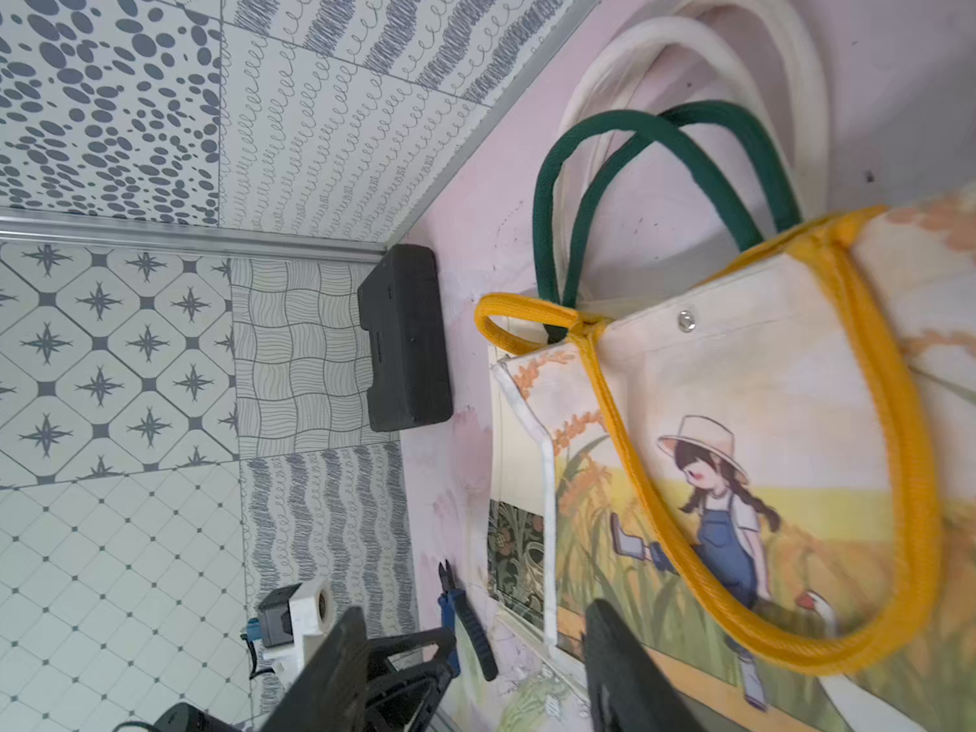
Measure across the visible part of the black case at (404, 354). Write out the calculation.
Real span ≈ 22.4 cm
Edge pixels: (394, 247), (412, 427)
Apparent span = √((412 − 394)² + (427 − 247)²) = 181 px
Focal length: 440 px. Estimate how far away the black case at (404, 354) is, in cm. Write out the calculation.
Distance from the camera = focal length × real span / apparent span = 440 × 22.4 / 181 = 54.5 cm
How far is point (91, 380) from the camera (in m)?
0.605
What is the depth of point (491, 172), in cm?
48.6
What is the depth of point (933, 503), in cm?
14.4
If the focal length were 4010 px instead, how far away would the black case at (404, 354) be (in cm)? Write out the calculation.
Distance from the camera = focal length × real span / apparent span = 4010 × 22.4 / 181 = 496.3 cm
